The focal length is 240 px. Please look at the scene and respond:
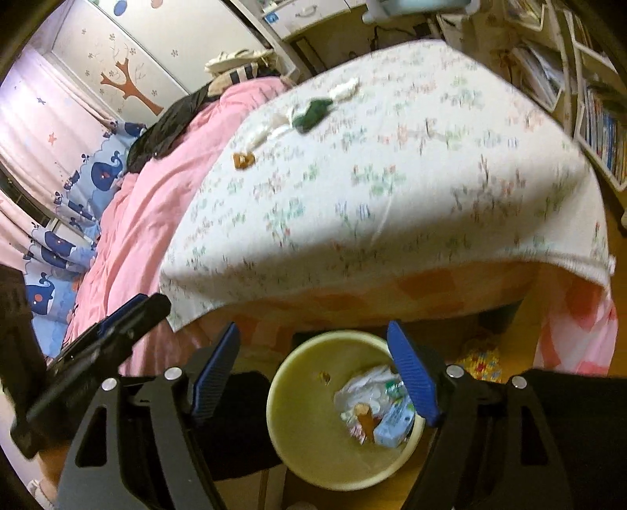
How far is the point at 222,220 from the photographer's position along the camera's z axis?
0.264 metres

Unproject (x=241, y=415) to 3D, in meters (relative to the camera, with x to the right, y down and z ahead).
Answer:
(-0.108, 0.228, 0.300)

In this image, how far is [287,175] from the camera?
0.241m

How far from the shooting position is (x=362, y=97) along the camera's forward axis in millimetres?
265

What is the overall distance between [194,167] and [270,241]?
0.381 meters

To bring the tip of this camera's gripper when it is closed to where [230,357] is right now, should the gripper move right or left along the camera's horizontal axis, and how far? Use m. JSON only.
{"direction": "left", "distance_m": 0.038}

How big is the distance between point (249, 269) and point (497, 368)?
44.6 cm

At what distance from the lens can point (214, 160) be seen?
455 mm

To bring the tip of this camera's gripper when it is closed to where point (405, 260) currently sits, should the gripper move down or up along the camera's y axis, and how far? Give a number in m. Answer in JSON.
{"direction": "up", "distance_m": 0.039}

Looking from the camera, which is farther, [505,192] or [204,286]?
[204,286]

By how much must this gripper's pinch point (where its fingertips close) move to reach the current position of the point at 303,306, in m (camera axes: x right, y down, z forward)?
(-0.014, 0.025, 0.215)

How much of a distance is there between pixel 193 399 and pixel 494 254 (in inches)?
7.96

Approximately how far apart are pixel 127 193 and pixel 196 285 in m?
1.189

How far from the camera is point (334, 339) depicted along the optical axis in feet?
1.012

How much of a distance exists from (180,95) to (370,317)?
1663 millimetres

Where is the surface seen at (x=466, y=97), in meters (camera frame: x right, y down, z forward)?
(0.149, -0.161, 0.156)

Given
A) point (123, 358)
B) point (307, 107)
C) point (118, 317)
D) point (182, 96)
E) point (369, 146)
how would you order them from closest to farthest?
point (123, 358)
point (118, 317)
point (369, 146)
point (307, 107)
point (182, 96)

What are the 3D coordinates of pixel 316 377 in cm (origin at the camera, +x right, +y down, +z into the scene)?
(0.5, 19.4, 37.9)

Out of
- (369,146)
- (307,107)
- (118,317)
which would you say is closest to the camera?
(118,317)

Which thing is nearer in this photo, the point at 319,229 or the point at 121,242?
the point at 319,229

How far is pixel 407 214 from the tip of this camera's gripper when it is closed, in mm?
91

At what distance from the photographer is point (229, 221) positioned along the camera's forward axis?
25.3cm

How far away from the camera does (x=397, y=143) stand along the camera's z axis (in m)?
0.173

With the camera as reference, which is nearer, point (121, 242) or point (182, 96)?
point (121, 242)

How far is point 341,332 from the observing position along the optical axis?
30.7 centimetres

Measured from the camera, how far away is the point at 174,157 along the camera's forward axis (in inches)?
19.92

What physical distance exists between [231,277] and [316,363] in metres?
0.202
